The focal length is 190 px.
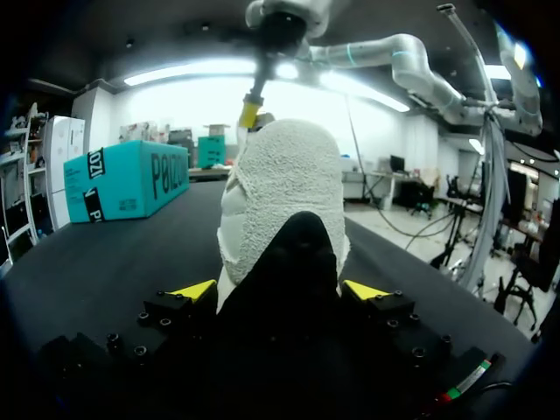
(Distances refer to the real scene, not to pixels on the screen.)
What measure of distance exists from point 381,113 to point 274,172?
15.492 feet

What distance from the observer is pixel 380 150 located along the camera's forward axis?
11.831 ft

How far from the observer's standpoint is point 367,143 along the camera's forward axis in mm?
3496

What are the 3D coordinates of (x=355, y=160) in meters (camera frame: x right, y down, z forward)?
(1.383, -0.999, 3.118)

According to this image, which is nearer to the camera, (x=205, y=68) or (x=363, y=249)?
(x=363, y=249)

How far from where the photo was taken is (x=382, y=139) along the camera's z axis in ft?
11.693

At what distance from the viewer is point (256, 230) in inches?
3.35

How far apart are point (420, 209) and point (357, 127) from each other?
220.0 cm

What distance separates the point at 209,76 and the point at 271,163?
11.707ft

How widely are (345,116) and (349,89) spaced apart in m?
0.639

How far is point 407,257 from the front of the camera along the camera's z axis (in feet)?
0.609

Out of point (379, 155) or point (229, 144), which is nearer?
point (229, 144)

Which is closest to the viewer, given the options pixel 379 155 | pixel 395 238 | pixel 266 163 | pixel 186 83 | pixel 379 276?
pixel 266 163

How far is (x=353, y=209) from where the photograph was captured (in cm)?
330.3

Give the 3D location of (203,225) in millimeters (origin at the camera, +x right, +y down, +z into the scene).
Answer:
(-126, 17, 283)

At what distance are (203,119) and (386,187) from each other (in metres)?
3.882

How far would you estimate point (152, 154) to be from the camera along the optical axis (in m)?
0.319

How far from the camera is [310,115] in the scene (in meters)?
3.061

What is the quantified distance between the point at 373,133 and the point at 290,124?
170.59 inches

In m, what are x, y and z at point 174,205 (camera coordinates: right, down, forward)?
(-0.265, -0.024, 0.407)

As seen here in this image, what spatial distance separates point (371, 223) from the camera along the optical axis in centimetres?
260.5

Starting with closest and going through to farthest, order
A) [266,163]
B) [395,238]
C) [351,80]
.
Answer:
[266,163], [395,238], [351,80]

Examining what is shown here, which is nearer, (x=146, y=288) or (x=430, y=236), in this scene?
(x=146, y=288)
